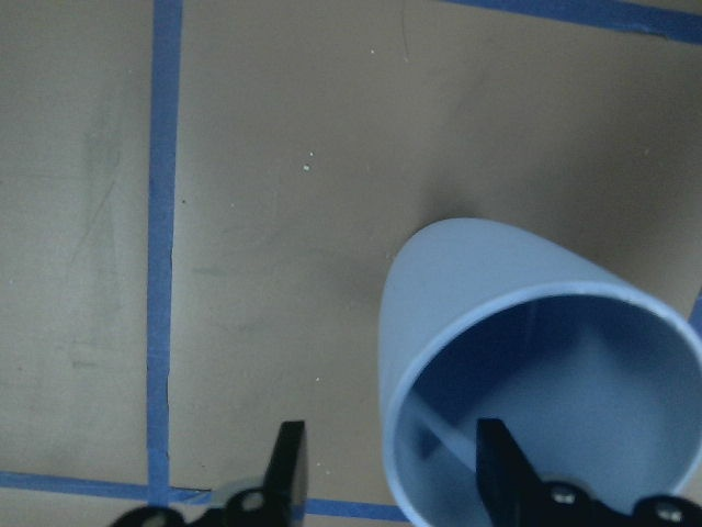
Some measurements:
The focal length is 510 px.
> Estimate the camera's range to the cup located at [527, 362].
Maybe 18.9 cm.
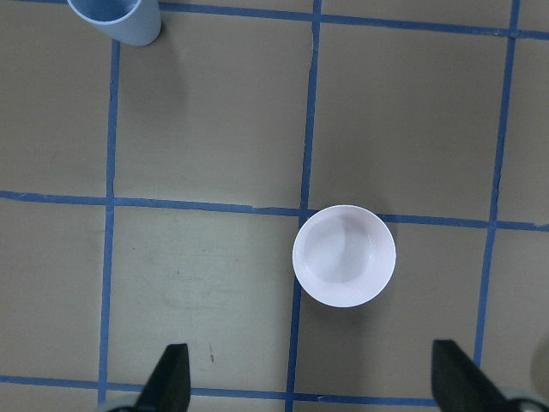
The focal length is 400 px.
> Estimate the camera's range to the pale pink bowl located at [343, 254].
Maybe 50.1 cm.
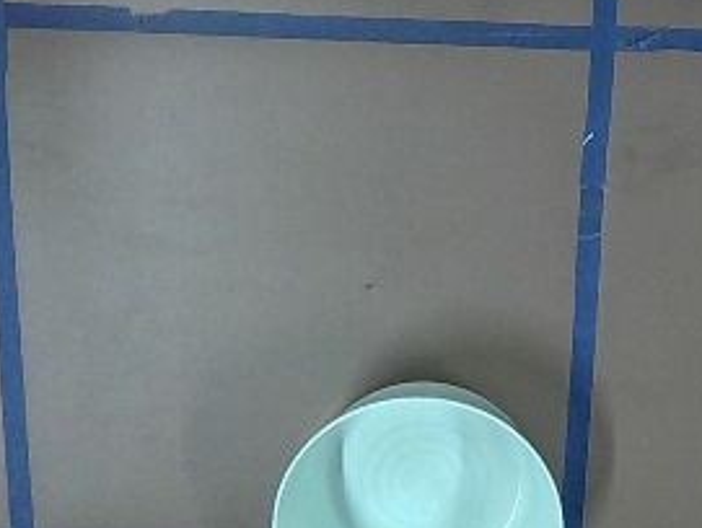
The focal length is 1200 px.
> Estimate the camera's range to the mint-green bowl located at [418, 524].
Maybe 54.4 cm.
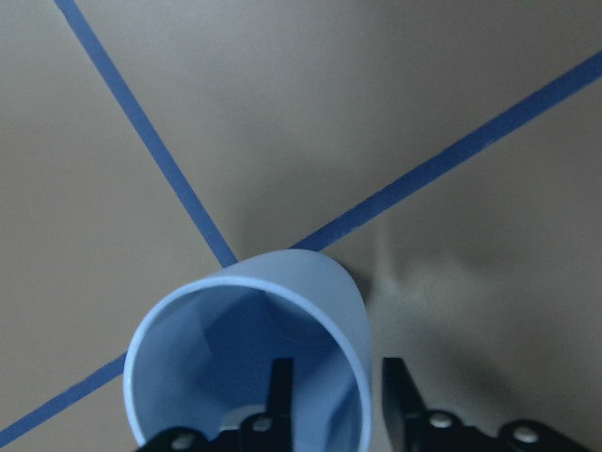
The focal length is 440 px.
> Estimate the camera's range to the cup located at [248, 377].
Maybe 20.8 cm.
